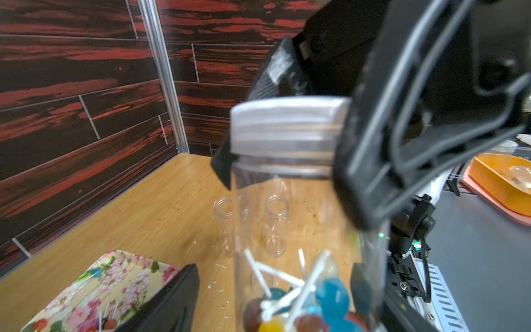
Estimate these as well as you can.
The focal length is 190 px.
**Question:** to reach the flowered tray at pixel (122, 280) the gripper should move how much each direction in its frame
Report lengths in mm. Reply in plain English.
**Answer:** My fingers reach the flowered tray once I move 283 millimeters to the left, 248 millimeters down and 161 millimeters forward.

